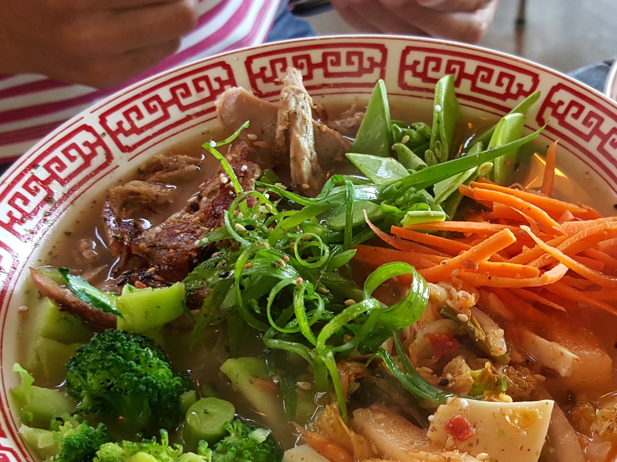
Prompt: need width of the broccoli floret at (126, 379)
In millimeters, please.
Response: 29 mm.

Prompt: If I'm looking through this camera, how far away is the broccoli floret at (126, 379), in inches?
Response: 7.8 in.

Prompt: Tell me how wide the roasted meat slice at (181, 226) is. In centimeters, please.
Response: 3.1 cm.

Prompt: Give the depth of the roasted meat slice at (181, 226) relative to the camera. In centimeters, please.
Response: 25.1 cm.

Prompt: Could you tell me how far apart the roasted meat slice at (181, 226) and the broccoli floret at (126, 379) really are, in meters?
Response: 0.069 m.

